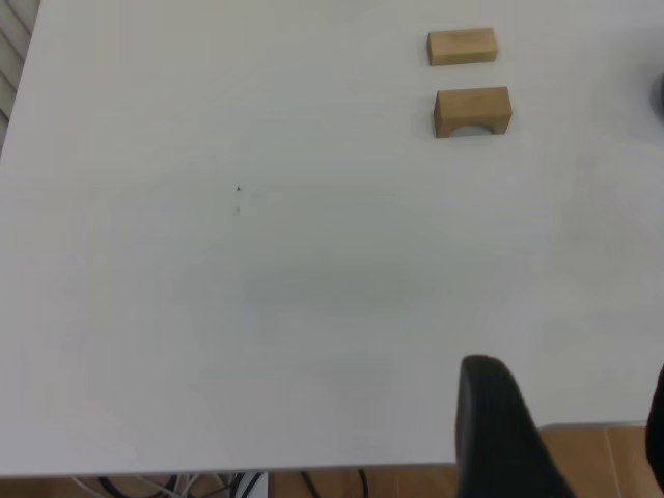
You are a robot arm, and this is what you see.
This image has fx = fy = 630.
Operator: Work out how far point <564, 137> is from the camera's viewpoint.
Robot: Point <564, 137> sits about 54.4 cm away.
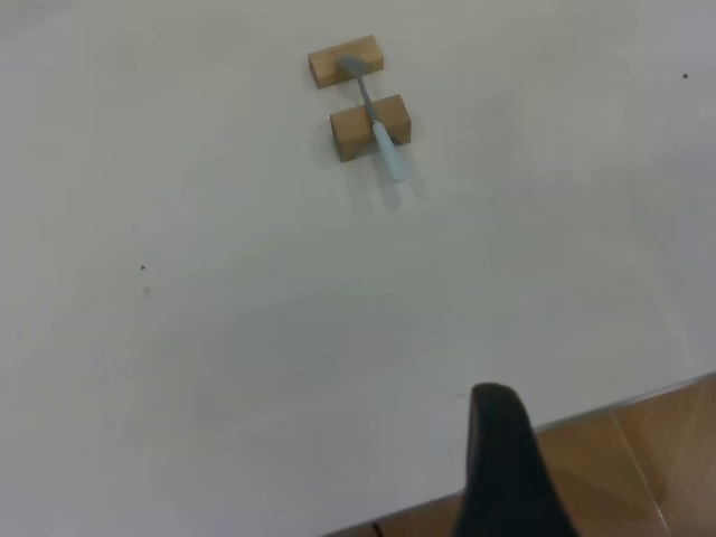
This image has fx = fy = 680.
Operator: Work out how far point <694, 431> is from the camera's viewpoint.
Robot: Point <694, 431> sits about 123.1 cm away.
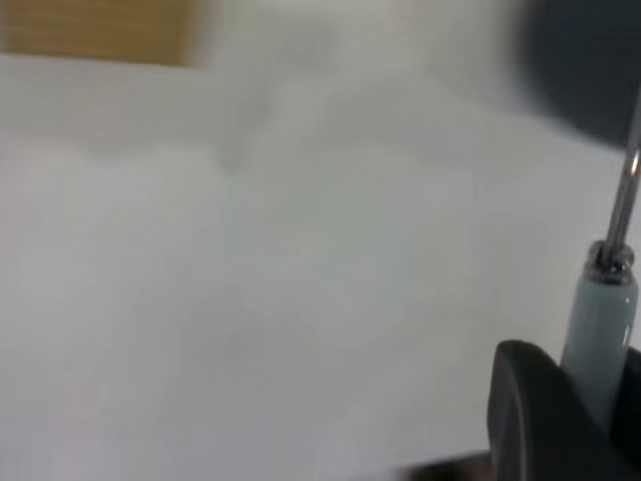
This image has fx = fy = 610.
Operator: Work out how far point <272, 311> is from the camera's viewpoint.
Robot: Point <272, 311> sits about 30.0 cm away.
